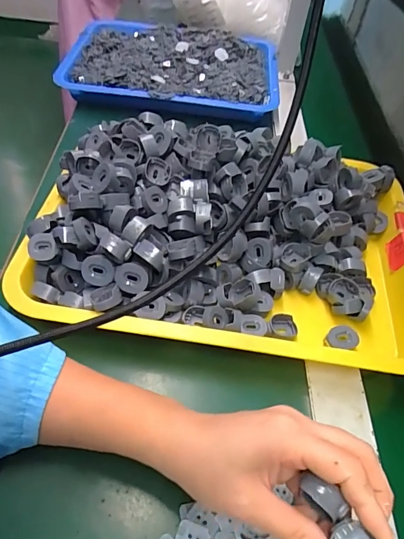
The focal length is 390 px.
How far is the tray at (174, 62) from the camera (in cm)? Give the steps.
Edge pixels: (55, 71), (279, 96)
Real size: about 35.5 cm
Apparent size = sqrt((279 - 55)^2 + (96 - 71)^2) = 225 px
Distance from the camera = focal length * real size / apparent size = 390 * 35.5 / 225 = 61.5 cm
